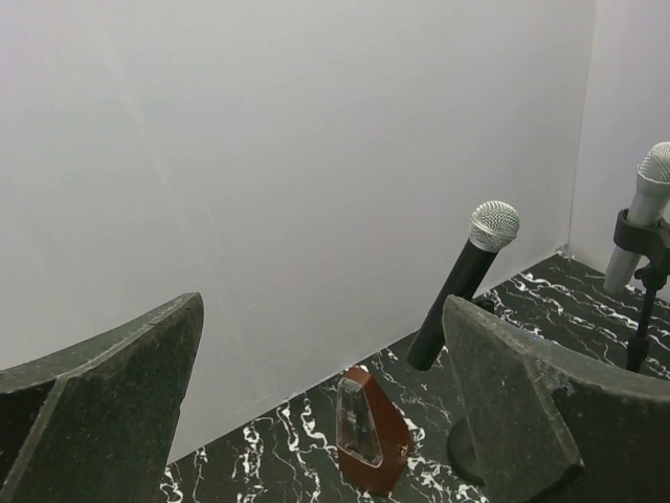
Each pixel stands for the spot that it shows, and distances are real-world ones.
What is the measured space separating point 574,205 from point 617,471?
1.06 m

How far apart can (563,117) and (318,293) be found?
62.0 centimetres

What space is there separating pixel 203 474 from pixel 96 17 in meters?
0.71

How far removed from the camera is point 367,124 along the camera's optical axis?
666 mm

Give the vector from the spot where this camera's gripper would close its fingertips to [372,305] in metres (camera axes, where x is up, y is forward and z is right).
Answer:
(-0.083, 0.676, 0.092)

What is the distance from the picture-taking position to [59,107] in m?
0.49

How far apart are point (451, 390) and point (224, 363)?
41.8 cm

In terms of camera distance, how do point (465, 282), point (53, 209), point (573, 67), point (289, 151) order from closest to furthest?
point (465, 282) → point (53, 209) → point (289, 151) → point (573, 67)

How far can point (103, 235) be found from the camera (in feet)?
1.85

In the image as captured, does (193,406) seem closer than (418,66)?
No

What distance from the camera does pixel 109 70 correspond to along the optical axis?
0.49 m

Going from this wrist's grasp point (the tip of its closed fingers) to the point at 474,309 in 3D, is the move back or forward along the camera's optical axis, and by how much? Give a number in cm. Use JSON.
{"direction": "back", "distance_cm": 2.5}

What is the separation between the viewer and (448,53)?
0.67 m

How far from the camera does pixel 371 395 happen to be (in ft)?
1.88

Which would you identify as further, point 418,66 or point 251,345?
point 251,345

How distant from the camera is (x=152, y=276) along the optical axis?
616mm

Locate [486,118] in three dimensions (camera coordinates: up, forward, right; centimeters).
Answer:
(25.3, 76.0, 29.7)

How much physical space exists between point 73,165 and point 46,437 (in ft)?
1.80

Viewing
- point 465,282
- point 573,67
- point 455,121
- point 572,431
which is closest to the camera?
point 572,431

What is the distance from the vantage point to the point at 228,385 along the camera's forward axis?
2.471ft

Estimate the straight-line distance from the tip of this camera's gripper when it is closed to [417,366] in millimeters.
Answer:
414

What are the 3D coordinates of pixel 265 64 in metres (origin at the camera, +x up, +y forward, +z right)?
(0.264, 0.566, -0.086)

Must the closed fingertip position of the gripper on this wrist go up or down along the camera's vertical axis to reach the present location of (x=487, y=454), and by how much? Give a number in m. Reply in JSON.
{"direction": "down", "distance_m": 0.035}

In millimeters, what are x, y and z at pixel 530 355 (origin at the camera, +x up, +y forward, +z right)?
(-22, 89, 45)

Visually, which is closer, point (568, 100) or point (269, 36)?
point (269, 36)

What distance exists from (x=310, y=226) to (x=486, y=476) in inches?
23.69

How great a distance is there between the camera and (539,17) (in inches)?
28.16
